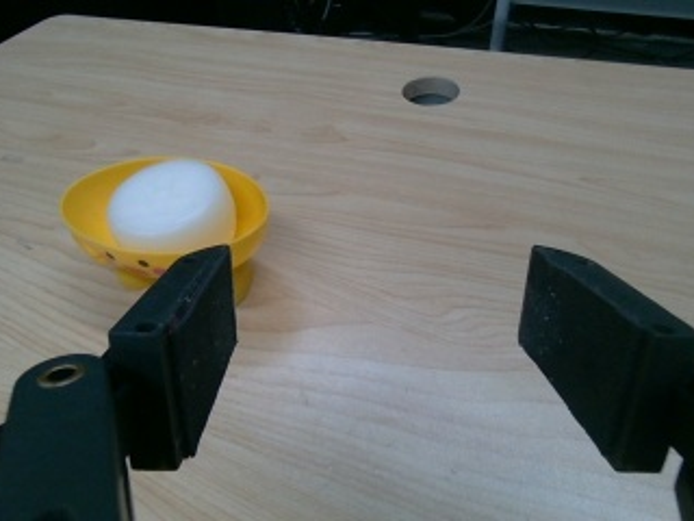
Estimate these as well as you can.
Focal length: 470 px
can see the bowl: 1
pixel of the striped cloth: not in the image
